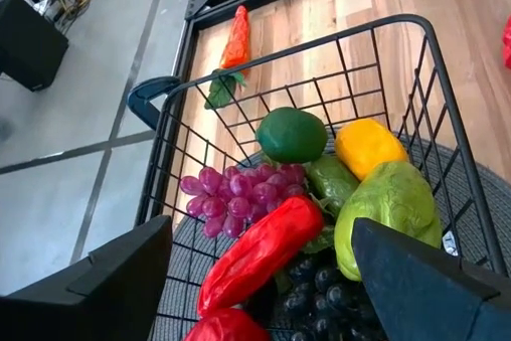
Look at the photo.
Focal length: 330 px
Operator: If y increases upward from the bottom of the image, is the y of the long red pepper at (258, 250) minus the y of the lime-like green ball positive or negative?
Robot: Negative.
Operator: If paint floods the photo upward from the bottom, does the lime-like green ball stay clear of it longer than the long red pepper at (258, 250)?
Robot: Yes.
